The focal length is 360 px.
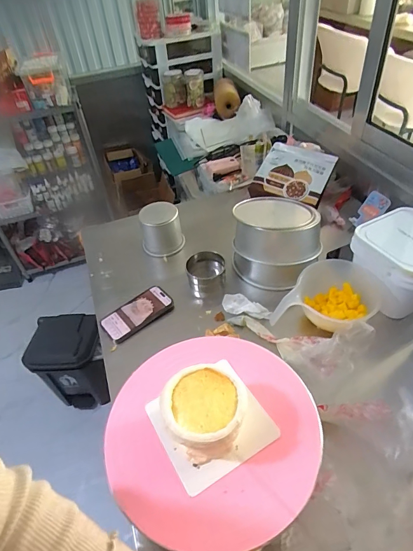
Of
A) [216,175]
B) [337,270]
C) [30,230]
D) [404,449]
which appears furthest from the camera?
[30,230]

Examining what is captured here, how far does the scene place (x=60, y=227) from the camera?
5.899ft

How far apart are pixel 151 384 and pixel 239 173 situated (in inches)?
32.55

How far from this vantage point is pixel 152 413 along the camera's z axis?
52.1cm

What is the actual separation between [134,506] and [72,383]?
3.096 feet

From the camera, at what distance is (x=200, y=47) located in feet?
5.294

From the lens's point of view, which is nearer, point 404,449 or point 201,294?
point 404,449

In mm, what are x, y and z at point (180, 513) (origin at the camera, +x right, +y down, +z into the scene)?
(-31, 282, 431)

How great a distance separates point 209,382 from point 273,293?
40.9cm

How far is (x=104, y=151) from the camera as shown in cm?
188.5

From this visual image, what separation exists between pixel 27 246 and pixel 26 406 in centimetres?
76.1

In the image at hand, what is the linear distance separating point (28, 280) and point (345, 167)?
1628 millimetres

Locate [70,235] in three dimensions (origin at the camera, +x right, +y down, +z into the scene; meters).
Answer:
(-0.680, -0.202, 1.825)

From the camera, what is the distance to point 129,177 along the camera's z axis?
1.770 meters

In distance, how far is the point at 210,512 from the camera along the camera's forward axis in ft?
1.412

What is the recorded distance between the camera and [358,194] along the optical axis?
107.9cm

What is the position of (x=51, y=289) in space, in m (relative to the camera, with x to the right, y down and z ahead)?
(-0.806, 0.071, 1.895)

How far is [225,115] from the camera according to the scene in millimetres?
1584

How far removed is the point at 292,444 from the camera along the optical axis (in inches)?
18.63

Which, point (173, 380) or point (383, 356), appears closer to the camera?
point (173, 380)

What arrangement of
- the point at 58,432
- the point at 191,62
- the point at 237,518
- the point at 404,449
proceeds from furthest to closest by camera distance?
the point at 191,62 → the point at 58,432 → the point at 404,449 → the point at 237,518

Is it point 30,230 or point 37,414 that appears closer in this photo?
point 37,414

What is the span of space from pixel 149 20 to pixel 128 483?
5.688ft
